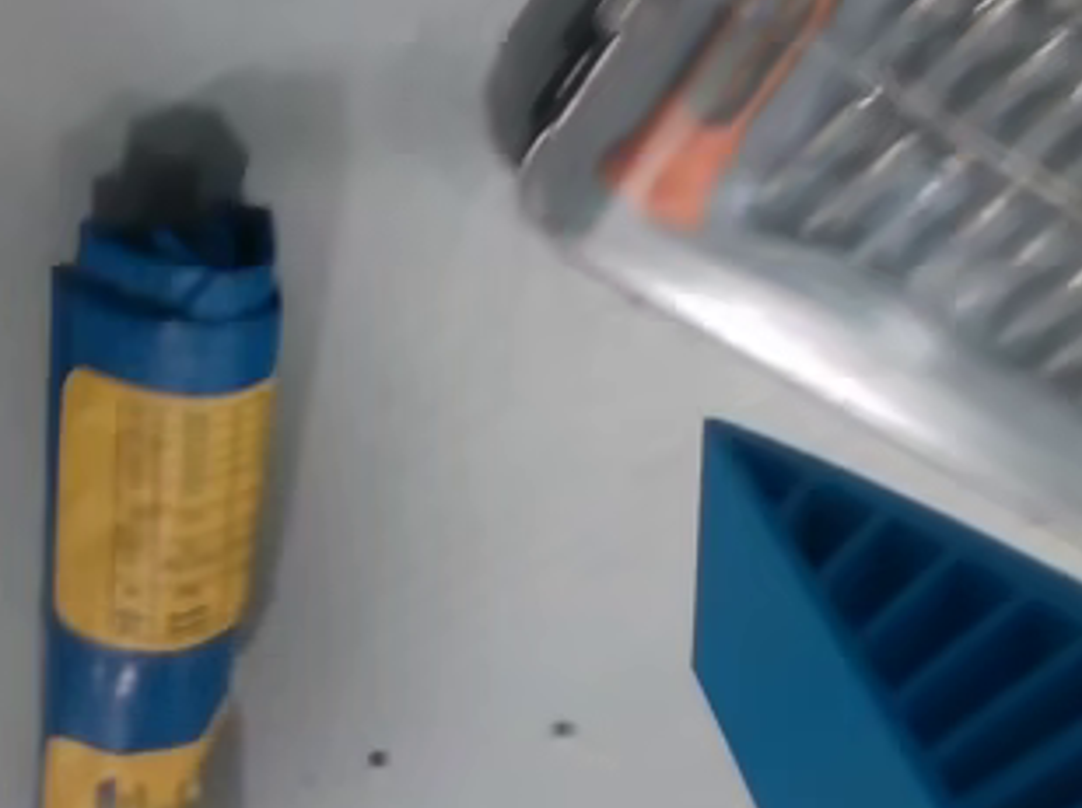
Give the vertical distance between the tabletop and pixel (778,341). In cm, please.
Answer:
It's 1.6 cm up.
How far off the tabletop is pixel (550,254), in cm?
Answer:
Its height is 0.0 cm.
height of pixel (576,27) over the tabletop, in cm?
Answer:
Its height is 0.0 cm.
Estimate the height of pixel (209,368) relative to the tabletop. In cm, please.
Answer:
Its height is 3.4 cm.
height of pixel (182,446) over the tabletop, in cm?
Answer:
Its height is 3.5 cm.
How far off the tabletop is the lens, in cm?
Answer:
It's 33.6 cm up.
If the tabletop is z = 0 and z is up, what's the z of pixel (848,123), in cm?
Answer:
It's 1.7 cm up.
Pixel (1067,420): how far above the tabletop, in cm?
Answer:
Its height is 1.6 cm.
